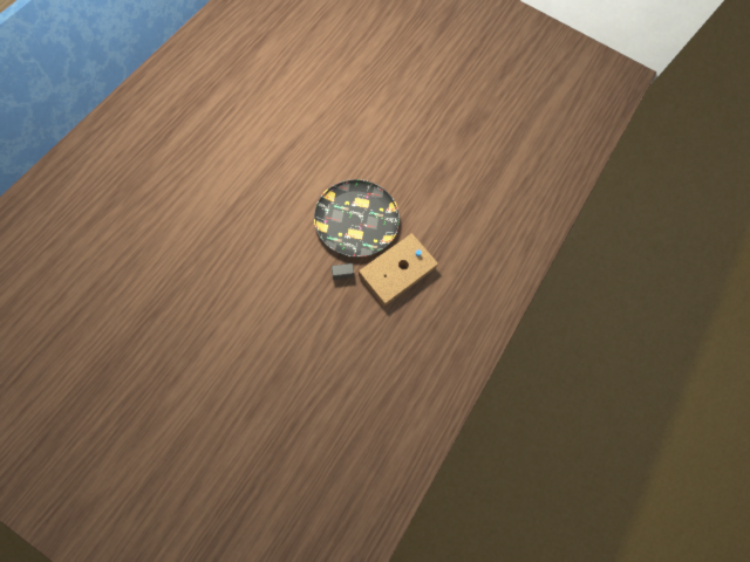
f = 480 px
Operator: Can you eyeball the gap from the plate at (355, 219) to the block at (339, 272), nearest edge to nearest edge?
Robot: About 0.020 m
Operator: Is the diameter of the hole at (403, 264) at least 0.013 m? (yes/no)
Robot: Yes
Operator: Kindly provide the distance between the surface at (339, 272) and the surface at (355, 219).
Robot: About 0.152 m
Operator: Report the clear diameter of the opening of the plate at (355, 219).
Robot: About 0.198 m
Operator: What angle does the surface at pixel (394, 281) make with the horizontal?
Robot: About 0 degrees
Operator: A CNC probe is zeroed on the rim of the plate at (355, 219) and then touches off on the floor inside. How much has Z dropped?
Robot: About 0.019 m
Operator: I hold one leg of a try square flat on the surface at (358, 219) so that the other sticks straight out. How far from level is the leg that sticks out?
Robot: About 90 degrees
